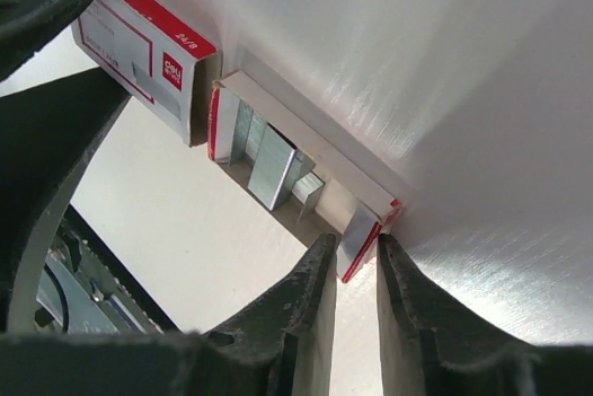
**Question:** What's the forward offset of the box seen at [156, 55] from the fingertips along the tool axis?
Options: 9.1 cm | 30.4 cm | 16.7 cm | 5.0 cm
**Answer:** 5.0 cm

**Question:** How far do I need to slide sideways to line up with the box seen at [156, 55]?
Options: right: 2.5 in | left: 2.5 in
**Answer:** left: 2.5 in

